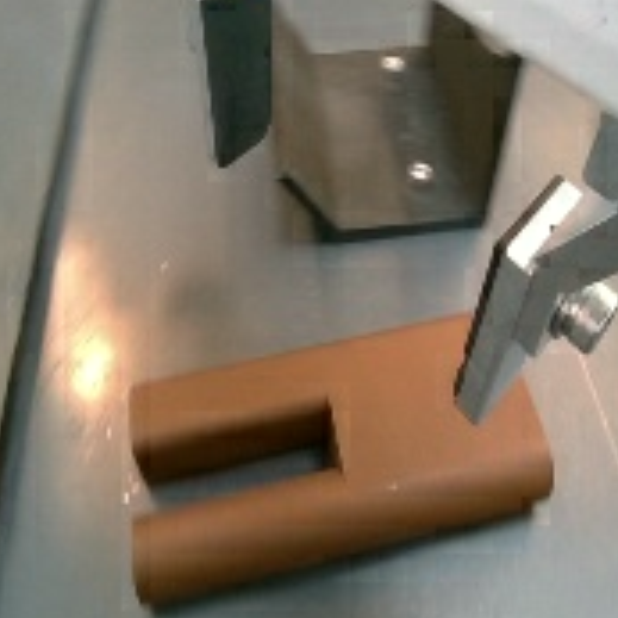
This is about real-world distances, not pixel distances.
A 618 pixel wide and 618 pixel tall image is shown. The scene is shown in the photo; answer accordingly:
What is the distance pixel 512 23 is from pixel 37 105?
1.001 ft

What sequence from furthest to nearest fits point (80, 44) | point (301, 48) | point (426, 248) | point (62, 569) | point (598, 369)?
point (80, 44) > point (301, 48) > point (426, 248) > point (598, 369) > point (62, 569)

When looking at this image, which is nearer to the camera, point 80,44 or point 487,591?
point 487,591

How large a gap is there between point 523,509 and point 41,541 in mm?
186

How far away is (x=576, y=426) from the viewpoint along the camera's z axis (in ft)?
0.756

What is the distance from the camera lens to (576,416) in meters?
0.233

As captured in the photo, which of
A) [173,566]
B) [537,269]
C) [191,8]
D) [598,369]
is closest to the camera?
[537,269]

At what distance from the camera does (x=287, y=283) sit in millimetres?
272

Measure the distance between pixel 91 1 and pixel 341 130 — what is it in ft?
0.691

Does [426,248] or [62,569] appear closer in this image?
[62,569]

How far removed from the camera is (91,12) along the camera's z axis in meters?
0.398

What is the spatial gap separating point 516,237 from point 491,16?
4.3 centimetres

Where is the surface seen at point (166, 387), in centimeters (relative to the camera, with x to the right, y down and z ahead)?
(-5.5, 2.3, 21.4)

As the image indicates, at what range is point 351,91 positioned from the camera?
0.336m

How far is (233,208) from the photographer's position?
0.299m

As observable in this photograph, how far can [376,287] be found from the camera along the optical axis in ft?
0.886

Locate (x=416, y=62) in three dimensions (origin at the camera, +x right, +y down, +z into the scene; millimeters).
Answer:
(66, -113, 349)

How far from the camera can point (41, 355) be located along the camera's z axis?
0.252m

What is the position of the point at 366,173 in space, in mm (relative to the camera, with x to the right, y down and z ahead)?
(30, -54, 300)

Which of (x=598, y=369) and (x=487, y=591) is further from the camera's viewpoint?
(x=598, y=369)

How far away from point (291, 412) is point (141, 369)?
0.078 meters

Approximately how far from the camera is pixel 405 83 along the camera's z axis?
33.8 cm

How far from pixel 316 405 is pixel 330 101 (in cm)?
16.8
